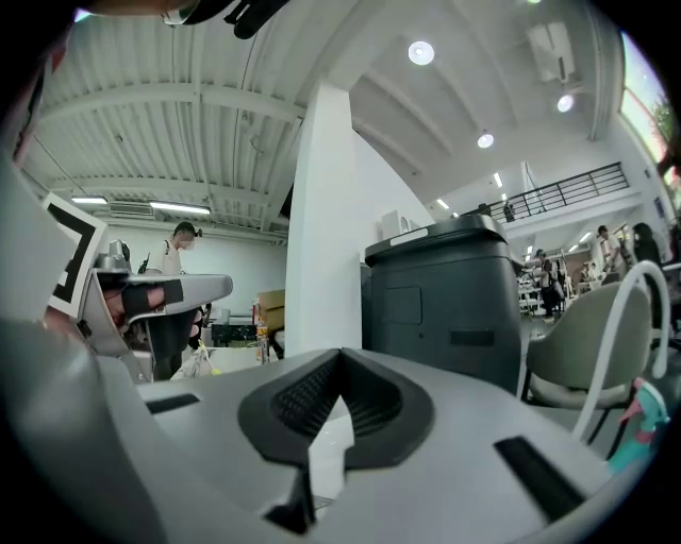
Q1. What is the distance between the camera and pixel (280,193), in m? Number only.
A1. 2.213

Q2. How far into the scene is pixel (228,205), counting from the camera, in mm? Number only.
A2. 2715

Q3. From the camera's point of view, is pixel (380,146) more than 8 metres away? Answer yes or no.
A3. No

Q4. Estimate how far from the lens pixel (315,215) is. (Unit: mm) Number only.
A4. 542

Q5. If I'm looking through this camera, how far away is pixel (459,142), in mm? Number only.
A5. 3661

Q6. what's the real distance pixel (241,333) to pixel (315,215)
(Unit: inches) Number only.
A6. 52.5

